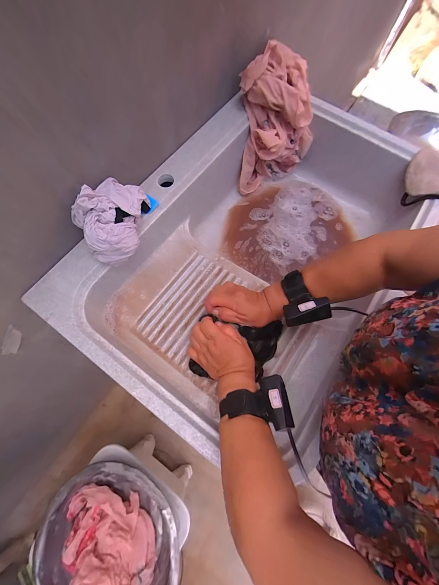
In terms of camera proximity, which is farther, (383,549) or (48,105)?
(48,105)

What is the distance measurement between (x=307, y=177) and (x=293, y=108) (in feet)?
0.734

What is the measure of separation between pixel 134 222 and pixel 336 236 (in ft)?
1.849

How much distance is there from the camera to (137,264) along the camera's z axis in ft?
1.775

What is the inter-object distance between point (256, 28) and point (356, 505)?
2.947 feet

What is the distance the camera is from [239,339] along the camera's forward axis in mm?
396

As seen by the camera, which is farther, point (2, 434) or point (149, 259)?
point (2, 434)

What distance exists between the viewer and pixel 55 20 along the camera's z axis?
25.9 cm

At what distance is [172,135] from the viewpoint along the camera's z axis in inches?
19.97

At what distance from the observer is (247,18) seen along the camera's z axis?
1.748 ft

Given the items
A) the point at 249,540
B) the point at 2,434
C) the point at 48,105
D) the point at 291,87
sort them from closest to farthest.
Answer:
1. the point at 249,540
2. the point at 48,105
3. the point at 291,87
4. the point at 2,434

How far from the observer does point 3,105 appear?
0.261 metres

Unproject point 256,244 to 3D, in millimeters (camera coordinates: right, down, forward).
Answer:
(107, -139, 677)

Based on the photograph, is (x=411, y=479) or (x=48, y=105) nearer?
(x=411, y=479)

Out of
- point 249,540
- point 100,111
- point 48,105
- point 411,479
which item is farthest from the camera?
point 100,111

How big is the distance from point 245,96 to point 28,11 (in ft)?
1.398

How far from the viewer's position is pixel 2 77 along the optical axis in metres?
0.248

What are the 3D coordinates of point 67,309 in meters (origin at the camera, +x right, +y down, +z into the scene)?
(-0.271, 0.030, 0.421)

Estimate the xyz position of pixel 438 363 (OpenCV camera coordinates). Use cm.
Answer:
(18.7, 6.0, 20.2)

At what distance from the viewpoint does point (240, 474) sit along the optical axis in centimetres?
25.8

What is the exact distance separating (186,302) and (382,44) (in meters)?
2.400

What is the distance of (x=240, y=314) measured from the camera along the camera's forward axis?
0.402 meters

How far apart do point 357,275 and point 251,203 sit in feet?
1.567
